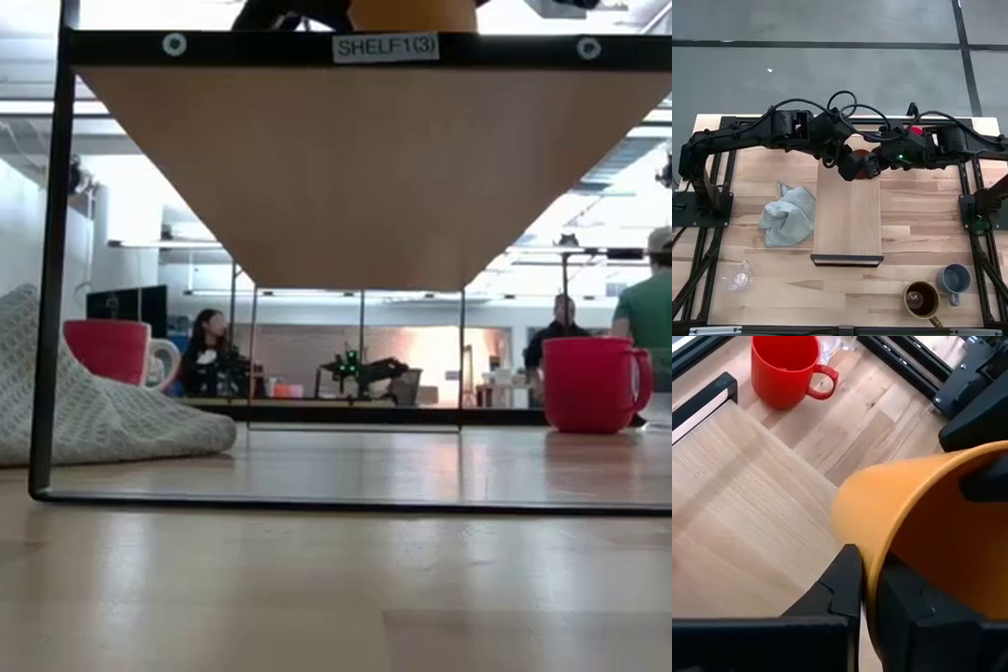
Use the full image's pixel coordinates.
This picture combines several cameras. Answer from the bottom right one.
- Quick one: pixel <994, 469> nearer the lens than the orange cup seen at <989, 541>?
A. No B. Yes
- B. Yes
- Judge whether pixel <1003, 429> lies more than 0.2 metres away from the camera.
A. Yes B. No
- B. No
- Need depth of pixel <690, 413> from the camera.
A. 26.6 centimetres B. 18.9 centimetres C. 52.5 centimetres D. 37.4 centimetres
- A. 26.6 centimetres
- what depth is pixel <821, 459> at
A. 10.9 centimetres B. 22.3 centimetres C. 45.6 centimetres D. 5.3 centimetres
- C. 45.6 centimetres
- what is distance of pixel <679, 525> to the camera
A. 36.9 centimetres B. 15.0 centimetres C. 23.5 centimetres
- C. 23.5 centimetres
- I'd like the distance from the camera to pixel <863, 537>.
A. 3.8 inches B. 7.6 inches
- A. 3.8 inches
